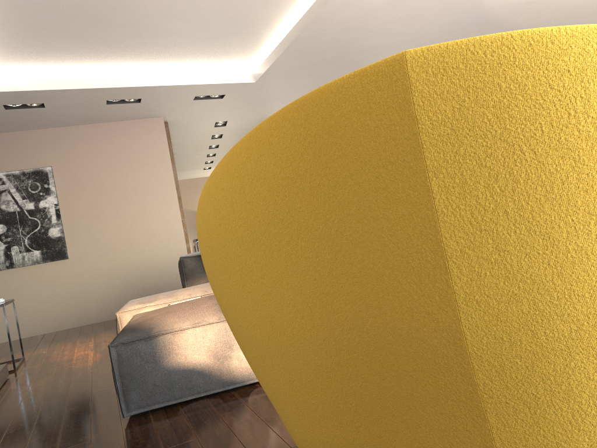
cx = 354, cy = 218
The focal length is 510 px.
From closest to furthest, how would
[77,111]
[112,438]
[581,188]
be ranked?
[581,188], [112,438], [77,111]

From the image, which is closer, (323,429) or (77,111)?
(323,429)

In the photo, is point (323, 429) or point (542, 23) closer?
point (323, 429)

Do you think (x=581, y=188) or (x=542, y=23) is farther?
(x=542, y=23)

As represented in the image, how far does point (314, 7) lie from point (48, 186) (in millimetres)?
4216

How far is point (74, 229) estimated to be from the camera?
21.1 ft

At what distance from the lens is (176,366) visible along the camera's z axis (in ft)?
8.13

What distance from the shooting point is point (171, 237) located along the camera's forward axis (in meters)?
6.78

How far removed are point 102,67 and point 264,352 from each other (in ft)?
16.6

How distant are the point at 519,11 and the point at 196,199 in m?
10.7

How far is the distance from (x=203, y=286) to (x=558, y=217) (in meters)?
3.81

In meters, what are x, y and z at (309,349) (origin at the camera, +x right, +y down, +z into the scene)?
(-0.09, 0.25, 0.97)

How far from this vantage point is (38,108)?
5.53m

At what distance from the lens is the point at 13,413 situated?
294 cm

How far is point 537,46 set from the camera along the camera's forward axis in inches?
27.1

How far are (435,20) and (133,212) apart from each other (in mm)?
4419

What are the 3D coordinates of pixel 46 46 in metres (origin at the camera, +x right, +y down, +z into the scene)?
(-2.69, -1.50, 4.48)

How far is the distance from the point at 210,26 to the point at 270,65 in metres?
0.92

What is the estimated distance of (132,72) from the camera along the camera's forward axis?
5.47 metres

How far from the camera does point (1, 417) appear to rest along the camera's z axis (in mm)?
2887

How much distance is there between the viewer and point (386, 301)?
84cm

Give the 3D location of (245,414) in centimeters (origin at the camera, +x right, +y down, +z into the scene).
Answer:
(-48, 86, 226)

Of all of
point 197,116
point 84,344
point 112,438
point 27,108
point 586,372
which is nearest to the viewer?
point 586,372
